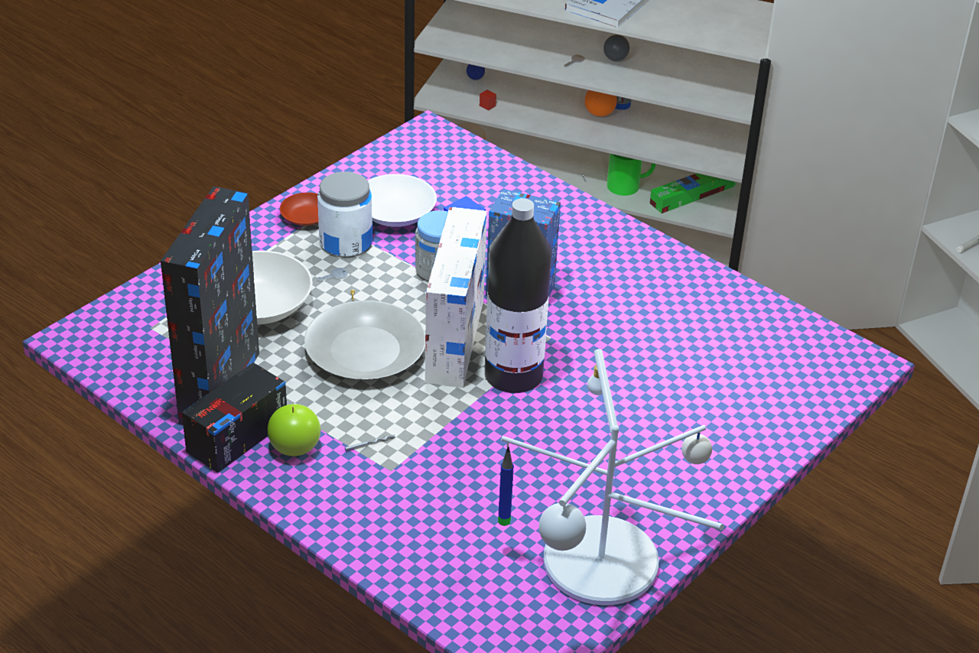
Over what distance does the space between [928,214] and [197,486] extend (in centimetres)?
168.5

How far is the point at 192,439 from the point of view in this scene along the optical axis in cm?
239.0

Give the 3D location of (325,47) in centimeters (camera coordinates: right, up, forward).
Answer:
(-46.4, 79.1, 486.4)

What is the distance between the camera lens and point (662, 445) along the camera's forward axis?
7.191ft

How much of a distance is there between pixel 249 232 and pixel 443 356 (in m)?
0.334

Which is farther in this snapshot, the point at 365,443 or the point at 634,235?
the point at 634,235

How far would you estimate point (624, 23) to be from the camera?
3549mm

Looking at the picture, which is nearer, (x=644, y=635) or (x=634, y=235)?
(x=634, y=235)

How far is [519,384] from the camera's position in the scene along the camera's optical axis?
8.296 feet

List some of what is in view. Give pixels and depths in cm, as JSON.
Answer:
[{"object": "box", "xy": [455, 297], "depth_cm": 243.5}, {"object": "bowl", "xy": [300, 209], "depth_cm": 286.6}]

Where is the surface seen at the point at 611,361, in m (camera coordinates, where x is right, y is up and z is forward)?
(0.185, -0.053, 2.601)

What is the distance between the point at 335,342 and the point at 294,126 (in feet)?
6.690

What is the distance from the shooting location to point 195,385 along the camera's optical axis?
2404 mm

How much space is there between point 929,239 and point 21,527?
204.5 cm

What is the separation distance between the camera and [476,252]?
251.1 cm

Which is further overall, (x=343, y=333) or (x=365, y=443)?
(x=343, y=333)

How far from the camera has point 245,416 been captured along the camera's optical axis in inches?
93.89

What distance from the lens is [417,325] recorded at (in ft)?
8.582
